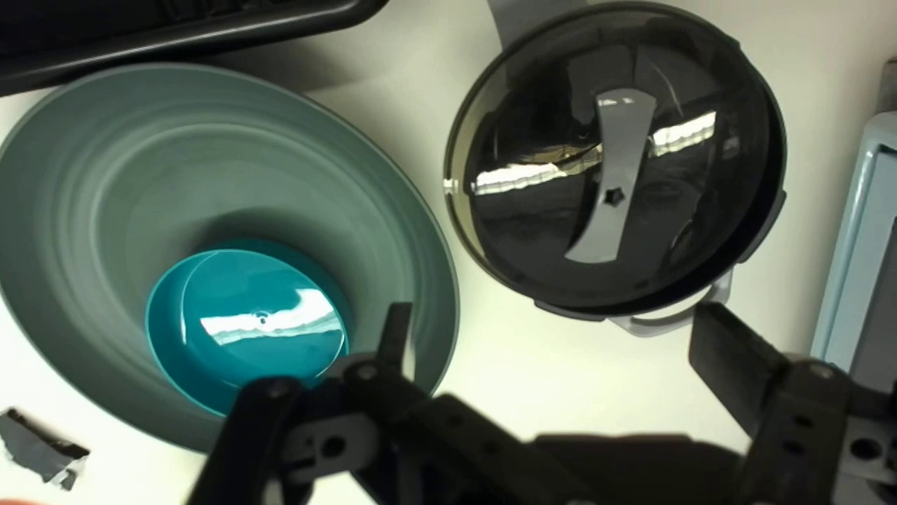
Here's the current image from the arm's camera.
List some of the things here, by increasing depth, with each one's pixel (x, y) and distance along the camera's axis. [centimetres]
1. black pot with lid: [617, 161]; 17.2 cm
2. light blue container: [870, 212]; 23.0 cm
3. large green bowl: [118, 177]; 27.7 cm
4. teal bowl: [218, 321]; 31.6 cm

